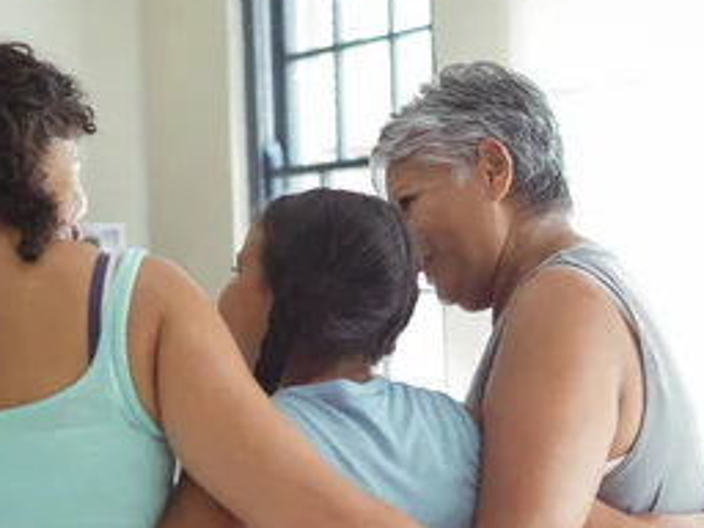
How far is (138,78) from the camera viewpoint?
538 centimetres

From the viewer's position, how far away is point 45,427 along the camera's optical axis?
1.13 metres

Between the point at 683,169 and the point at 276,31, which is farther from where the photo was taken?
the point at 276,31

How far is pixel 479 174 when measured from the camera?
1.74 metres

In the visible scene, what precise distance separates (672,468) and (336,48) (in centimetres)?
320

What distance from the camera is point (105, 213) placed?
5.34 m

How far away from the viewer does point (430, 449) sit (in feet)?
4.33

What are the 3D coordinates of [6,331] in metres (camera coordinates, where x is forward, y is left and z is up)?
(1.15, 0.28, -0.06)

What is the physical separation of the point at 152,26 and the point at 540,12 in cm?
238

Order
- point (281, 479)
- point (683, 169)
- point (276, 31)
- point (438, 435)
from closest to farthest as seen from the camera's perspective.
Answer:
1. point (281, 479)
2. point (438, 435)
3. point (683, 169)
4. point (276, 31)

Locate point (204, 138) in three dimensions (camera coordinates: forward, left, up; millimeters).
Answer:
(4995, 513, 439)

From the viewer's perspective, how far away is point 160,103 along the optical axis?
5280 millimetres

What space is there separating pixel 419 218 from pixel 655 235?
4.18 ft

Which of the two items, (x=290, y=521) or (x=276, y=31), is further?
(x=276, y=31)

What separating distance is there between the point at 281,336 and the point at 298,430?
0.21 m

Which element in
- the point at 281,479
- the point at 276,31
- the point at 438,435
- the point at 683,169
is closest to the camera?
the point at 281,479

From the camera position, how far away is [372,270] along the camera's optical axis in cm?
135

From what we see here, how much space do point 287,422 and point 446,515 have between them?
0.25 m

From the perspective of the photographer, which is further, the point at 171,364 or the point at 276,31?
the point at 276,31

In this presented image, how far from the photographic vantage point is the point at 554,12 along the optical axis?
10.6ft

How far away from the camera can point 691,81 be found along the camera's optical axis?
284 cm

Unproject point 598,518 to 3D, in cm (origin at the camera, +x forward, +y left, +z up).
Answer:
(138, -25, -26)

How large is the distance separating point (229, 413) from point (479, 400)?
53 centimetres
